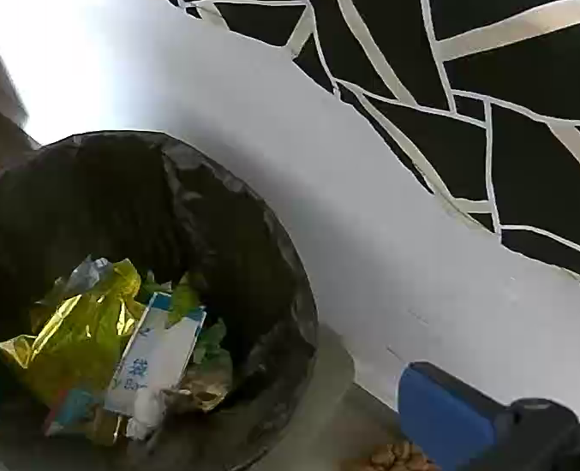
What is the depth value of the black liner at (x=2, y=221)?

~483 mm

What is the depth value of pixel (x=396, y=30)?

~244 mm

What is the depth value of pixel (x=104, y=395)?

~536 mm

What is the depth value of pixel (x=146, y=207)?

~526 mm

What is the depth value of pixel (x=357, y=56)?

~274 mm

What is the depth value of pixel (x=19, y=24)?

~596 mm

